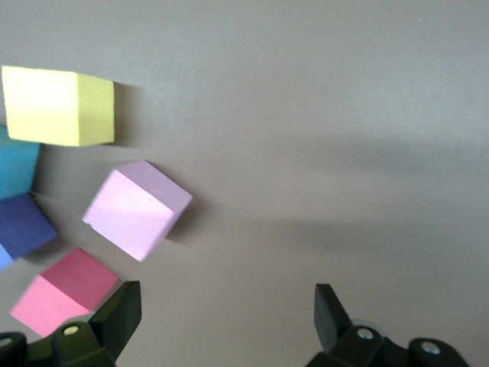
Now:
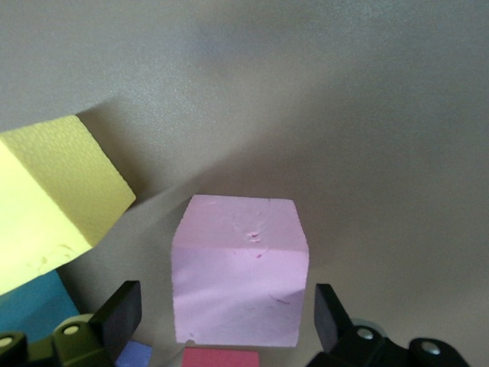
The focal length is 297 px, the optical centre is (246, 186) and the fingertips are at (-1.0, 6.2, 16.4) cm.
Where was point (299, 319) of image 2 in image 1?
[150, 246]
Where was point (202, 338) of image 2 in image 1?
[96, 226]
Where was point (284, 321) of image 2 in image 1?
[142, 243]
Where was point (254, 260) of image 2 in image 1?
[147, 200]
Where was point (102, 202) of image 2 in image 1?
[96, 131]
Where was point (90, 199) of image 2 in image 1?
[92, 125]
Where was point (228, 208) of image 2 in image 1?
[155, 176]
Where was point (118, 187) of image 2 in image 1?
[108, 129]
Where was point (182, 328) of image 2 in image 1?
[89, 214]
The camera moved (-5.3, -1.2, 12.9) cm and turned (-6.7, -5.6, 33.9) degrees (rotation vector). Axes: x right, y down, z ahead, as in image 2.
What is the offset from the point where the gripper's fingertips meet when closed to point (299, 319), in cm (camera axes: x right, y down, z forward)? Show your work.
Same point in image 1: (150, 246)
Lens distortion: small
Corrected for the turn = (150, 246) rotated by (6.7, 5.6, -33.9) degrees = (219, 245)
Shift in x = 219 - 299 = -80 px
Pixels from centre = 219 - 246 = -27 px
Depth = (focal length * move right - pixels from centre * move ahead) / shift = (297 * (-5.3) - (-27) * 12.9) / (-80) = (-1574.1 - (-348.3)) / (-80) = -1225.8 / (-80) = 15.3 cm
Right of the camera = (x - centre x) * depth / focal length = (299 - 246) * 15.3 / 297 = 2.7 cm
Down from the camera = (y - centre y) * depth / focal length = (319 - 186) * 15.3 / 297 = 6.9 cm
Offset = (right, down, depth) - fingertips = (2.7, 6.9, 15.3) - (-1.0, 6.2, 16.4) = (3.7, 0.7, -1.1) cm
Would the fingertips close on that exact spot? maybe
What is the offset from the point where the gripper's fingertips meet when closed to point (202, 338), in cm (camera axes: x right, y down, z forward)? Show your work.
Same point in image 1: (96, 226)
Lens distortion: small
Corrected for the turn = (96, 226) rotated by (6.7, 5.6, -33.9) degrees = (167, 256)
Shift in y = 256 - 338 = -82 px
Pixels from centre = 256 - 186 = 70 px
Depth = (focal length * move down - pixels from centre * move ahead) / shift = (297 * (-1.2) - 70 * 12.9) / (-82) = (-356.4 - 903) / (-82) = -1259.4 / (-82) = 15.4 cm
Right of the camera = (x - centre x) * depth / focal length = (202 - 246) * 15.4 / 297 = -2.3 cm
Down from the camera = (y - centre y) * depth / focal length = (338 - 186) * 15.4 / 297 = 7.9 cm
Offset = (right, down, depth) - fingertips = (-2.3, 7.9, 15.4) - (-1.0, 6.2, 16.4) = (-1.3, 1.7, -1.0) cm
Would the fingertips close on that exact spot? maybe
